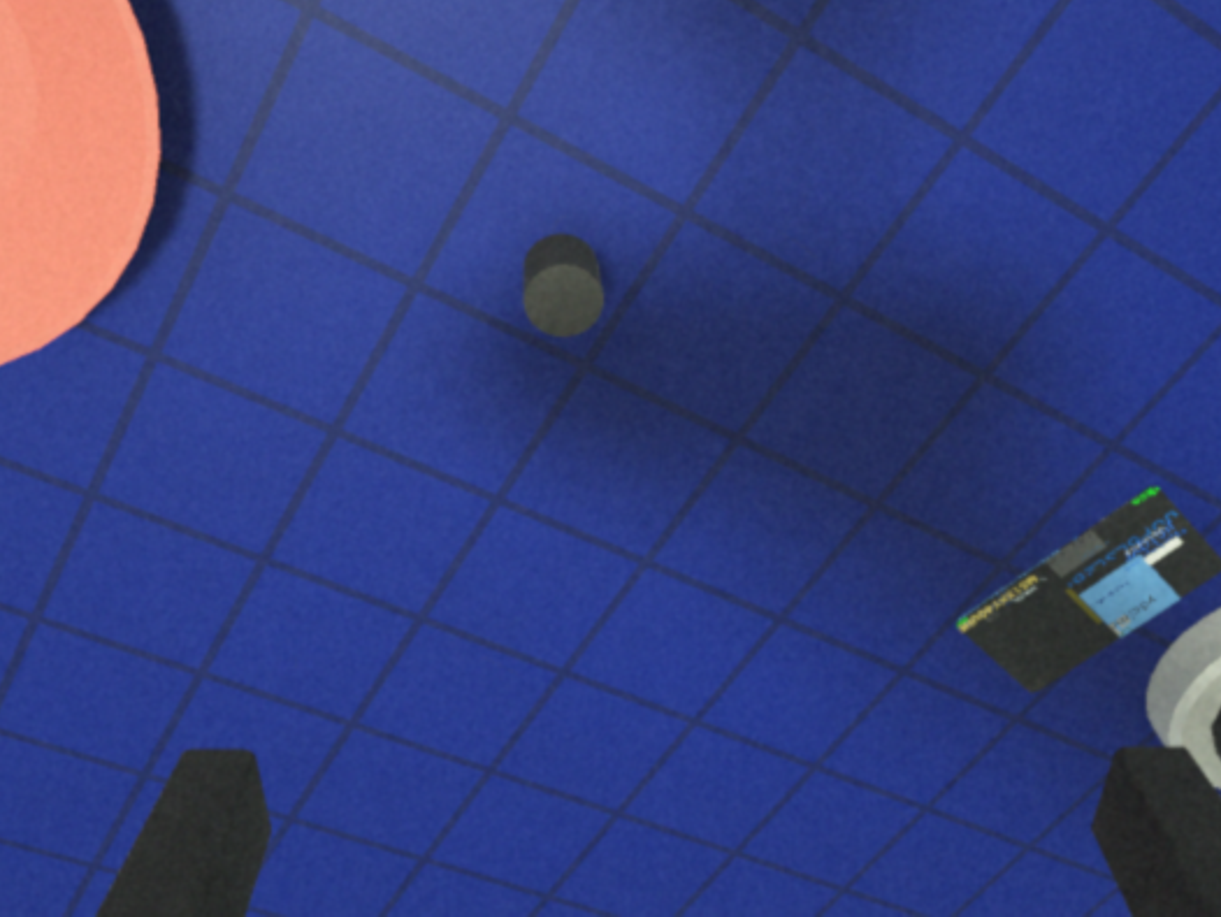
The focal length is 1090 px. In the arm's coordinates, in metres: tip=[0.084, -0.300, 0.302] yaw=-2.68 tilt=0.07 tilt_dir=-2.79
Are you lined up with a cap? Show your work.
Cap: pixel (562, 286)
Spot straight below the gripper: (586, 197)
Gap right in the image: about -0.008 m
Gap up in the image: about -0.017 m
Image right, in the arm's axes = (cos(yaw), sin(yaw)) = (cos(-2.68), sin(-2.68)) = (-0.895, -0.445)
Image up, in the arm's axes = (-sin(yaw), cos(yaw)) = (0.445, -0.895)
Move = gap right * image right + gap up * image up = -0.008 * (-0.895, -0.445) + (-0.017) * (0.445, -0.895) = (0.000, 0.019) m
Goal = tip + move = (0.084, -0.300) + (0.000, 0.019) = (0.084, -0.281) m
Length of the move = sqrt(0.000^2 + 0.019^2) = 0.019 m
Lined up (within 0.02 m)? 0.019 < 0.02, so yes
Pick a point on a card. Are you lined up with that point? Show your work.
Card: pixel (1092, 590)
Spot straight below the gripper: (586, 197)
Gap right in the image: about 0.184 m
Gap up in the image: about -0.155 m
Image right, in the arm's axes = (cos(yaw), sin(yaw)) = (cos(-2.68), sin(-2.68)) = (-0.895, -0.445)
Image up, in the arm's axes = (-sin(yaw), cos(yaw)) = (0.445, -0.895)
Move = gap right * image right + gap up * image up = 0.184 * (-0.895, -0.445) + (-0.155) * (0.445, -0.895) = (-0.234, 0.057) m
Goal = tip + move = (0.084, -0.300) + (-0.234, 0.057) = (-0.150, -0.243) m
Length of the move = sqrt((-0.234)^2 + 0.057^2) = 0.241 m
Lined up (within 0.02 m)? 0.241 >= 0.02, so no
